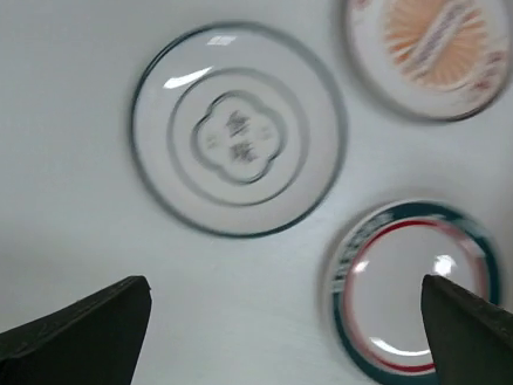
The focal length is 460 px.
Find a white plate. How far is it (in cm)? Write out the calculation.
Location: (240, 117)
Endpoints: (132, 130), (344, 130)
Apparent size = 344 − 132 = 212 px
Physical size ≈ 18.2 cm
Depth = focal length × physical size / apparent size = 460 × 18.2 / 212 = 39.5 cm
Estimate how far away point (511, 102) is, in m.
0.455
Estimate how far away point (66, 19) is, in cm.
36.4
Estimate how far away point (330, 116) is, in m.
0.413
